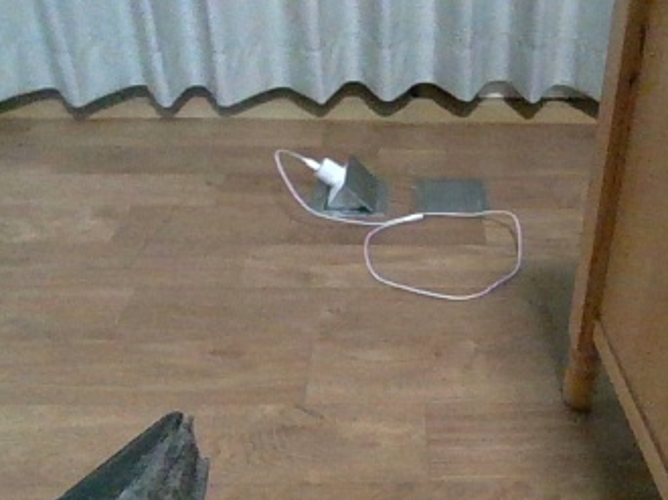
For this image, is the camera closer to the spot at (606, 191) or not, when compared with the spot at (415, 49)? Reply YES or NO.

YES

Tell me the distance between the spot at (415, 49) and the spot at (156, 460). Give it in feet.

5.4 feet

Check whether the spot at (156, 460) lies at a greater depth than the spot at (154, 160). Reply YES or NO.

NO

So how far away from us is the spot at (341, 179) in this picture? Give it in feet.

4.5 feet

The spot at (478, 438) vs the spot at (73, 96): is the first one nearer the camera? Reply YES or NO.

YES

how far between the spot at (73, 96) and the spot at (154, 160)
Give it in feet.

1.0 feet

How far is it from the spot at (606, 191) over to the spot at (478, 438)? Give it in feet.

1.0 feet

